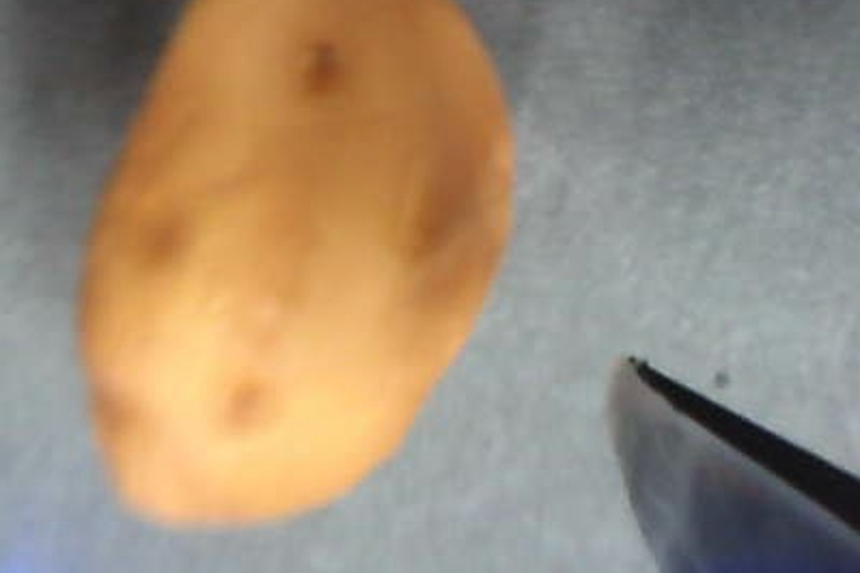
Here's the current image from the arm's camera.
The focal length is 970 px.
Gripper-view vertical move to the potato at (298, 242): Up
